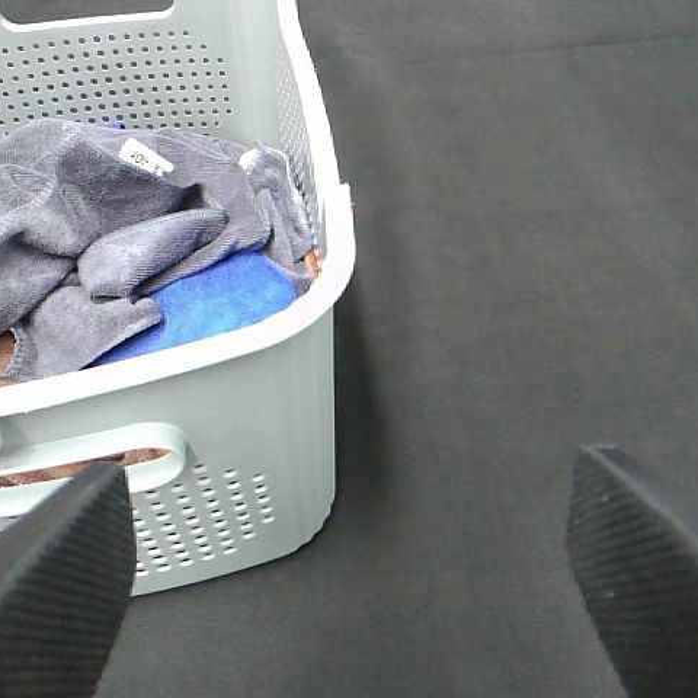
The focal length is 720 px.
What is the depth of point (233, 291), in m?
0.41
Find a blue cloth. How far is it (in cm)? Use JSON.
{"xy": [237, 291], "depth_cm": 40.9}
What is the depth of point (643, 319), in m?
0.47
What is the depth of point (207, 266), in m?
0.42
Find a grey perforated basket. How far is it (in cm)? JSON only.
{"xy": [237, 403], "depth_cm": 24.6}
